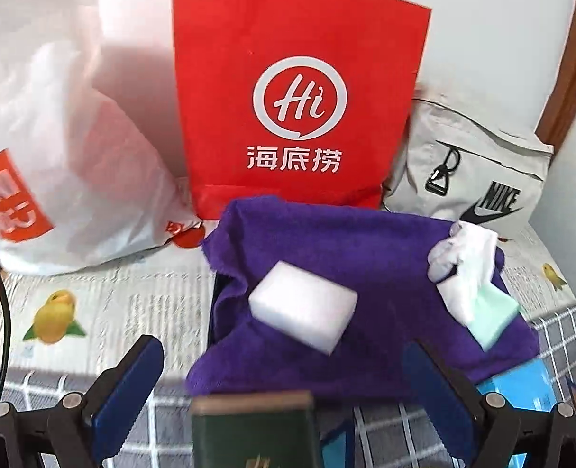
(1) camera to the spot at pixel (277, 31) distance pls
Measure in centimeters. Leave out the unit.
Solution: 20.0
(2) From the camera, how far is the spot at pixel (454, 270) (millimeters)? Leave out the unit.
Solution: 283
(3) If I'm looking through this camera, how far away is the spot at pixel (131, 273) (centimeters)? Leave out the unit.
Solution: 28.0
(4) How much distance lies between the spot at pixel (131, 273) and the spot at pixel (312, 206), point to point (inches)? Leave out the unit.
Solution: 8.4
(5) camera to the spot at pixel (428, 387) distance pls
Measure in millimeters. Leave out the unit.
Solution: 83
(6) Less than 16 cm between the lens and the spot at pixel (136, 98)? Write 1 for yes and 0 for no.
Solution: 0
